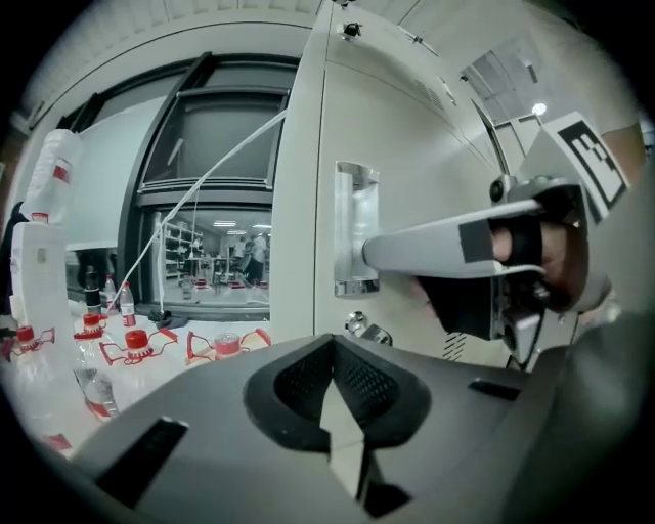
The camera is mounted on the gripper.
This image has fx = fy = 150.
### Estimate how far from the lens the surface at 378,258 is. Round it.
4 in

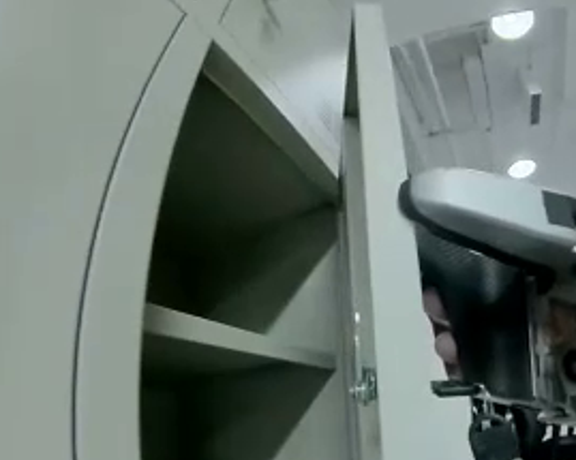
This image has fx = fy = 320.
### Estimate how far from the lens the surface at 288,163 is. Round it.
17 in

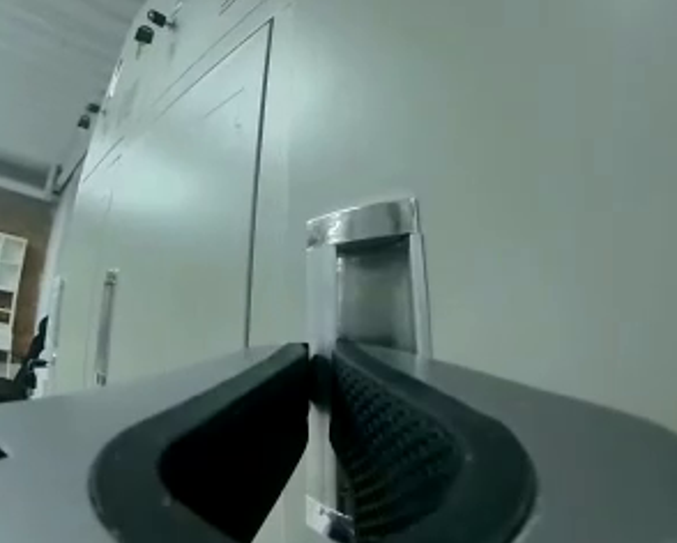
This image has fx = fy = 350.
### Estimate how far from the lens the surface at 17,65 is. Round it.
69 in

